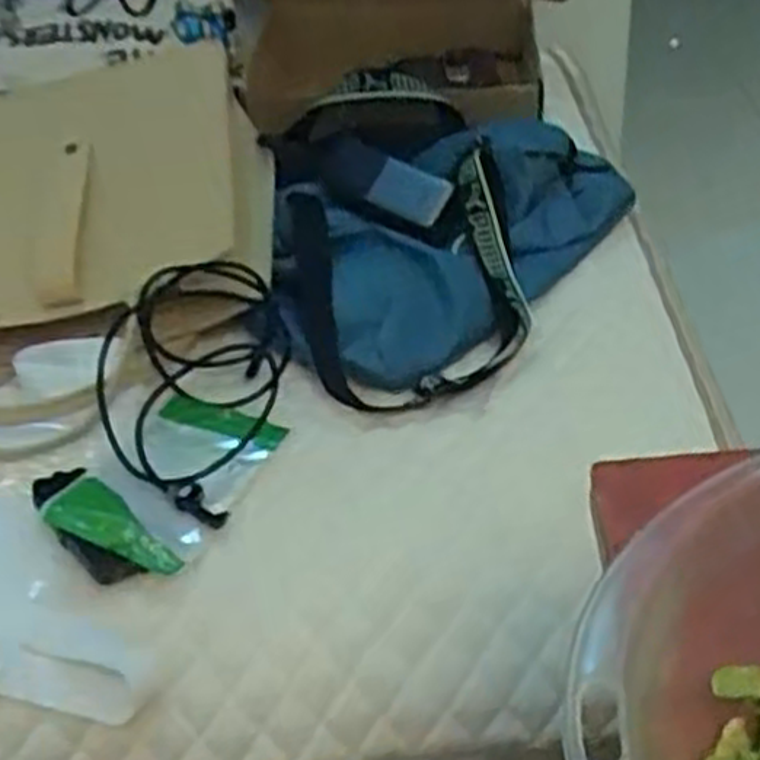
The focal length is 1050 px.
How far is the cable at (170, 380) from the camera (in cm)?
81.6
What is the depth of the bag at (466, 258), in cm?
97.8
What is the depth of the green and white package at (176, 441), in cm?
79.9
